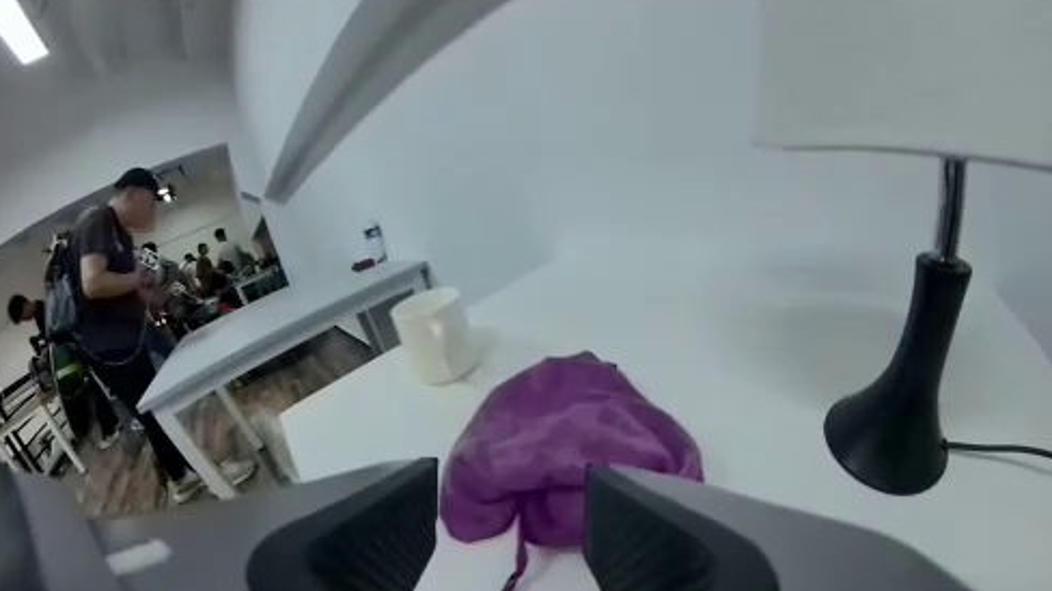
nearer the camera? the purple cloth or the cup
the purple cloth
Not the length, the width: how wide is the cup? (Unit: cm) No need to be exact.
about 7 cm
Checking: how far is the cup at x=434, y=333 from the purple cloth at x=559, y=430? (Unit: cm) No need to be exact.
about 17 cm
